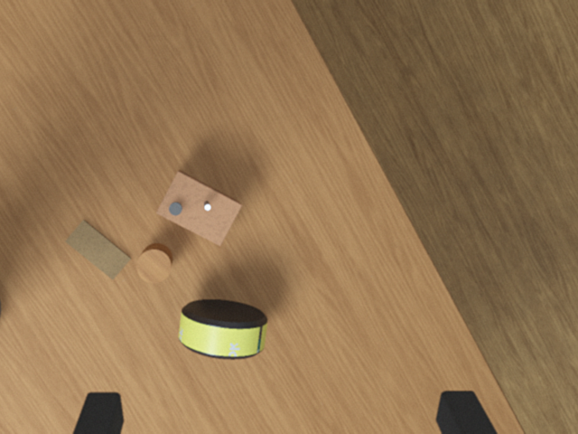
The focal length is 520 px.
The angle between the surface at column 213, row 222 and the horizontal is 0°.
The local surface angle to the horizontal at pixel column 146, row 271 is 0°.
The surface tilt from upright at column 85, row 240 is 90°.
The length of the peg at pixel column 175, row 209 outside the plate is 0.006m.
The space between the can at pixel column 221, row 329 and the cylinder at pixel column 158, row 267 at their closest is 0.033m.
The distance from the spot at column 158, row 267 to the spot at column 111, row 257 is 0.062m.
